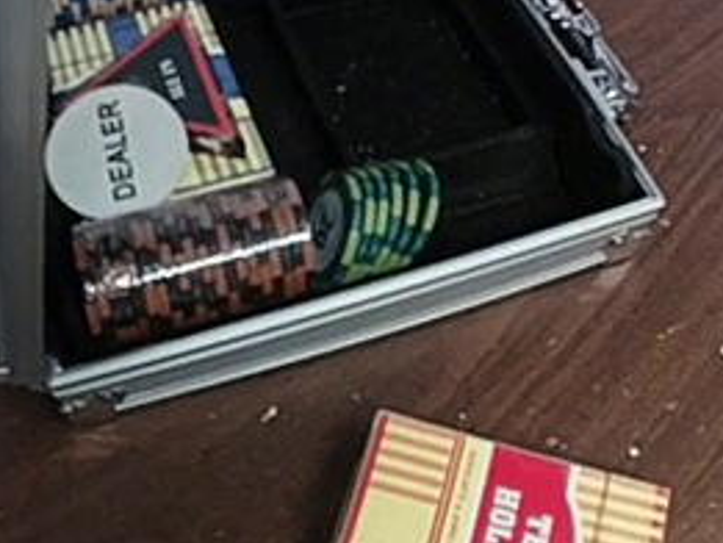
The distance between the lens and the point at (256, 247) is 10.5 inches.
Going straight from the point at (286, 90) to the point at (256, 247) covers 3.8 inches.
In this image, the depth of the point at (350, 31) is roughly 14.5 inches.
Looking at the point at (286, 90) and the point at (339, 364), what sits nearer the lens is the point at (339, 364).
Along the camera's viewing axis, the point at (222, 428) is 11.1 inches out.
